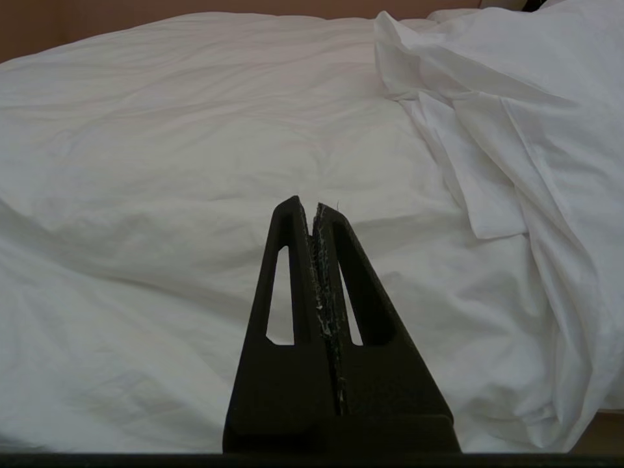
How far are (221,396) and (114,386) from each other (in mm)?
106

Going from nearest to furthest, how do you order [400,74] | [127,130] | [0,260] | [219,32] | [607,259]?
[607,259], [0,260], [127,130], [400,74], [219,32]

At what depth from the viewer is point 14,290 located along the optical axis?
0.426 metres

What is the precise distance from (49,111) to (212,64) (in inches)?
14.58

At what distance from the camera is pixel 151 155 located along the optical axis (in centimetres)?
46.6

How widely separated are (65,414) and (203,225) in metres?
0.220

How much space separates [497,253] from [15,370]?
18.67 inches

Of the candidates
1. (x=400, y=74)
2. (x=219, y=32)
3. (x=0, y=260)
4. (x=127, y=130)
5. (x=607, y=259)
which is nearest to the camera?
(x=607, y=259)

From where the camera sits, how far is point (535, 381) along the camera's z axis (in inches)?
16.19

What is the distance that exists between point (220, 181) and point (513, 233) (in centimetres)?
29.7

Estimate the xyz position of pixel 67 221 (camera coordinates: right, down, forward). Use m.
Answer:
(-0.260, -0.013, 0.427)

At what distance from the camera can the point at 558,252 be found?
394 millimetres

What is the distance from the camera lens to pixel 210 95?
0.668 metres

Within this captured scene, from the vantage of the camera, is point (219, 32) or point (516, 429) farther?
point (219, 32)

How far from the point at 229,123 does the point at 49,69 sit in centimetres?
51.8

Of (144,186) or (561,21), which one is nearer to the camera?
(144,186)

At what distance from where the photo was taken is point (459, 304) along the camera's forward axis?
0.411 meters

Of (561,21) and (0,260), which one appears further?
(561,21)

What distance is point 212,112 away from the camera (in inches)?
21.58

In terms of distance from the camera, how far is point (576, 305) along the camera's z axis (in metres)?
0.386

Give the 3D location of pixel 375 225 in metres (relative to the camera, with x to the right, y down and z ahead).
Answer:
(0.062, -0.008, 0.424)

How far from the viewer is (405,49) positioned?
0.545 m

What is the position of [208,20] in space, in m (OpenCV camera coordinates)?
(-0.388, -0.795, 1.543)
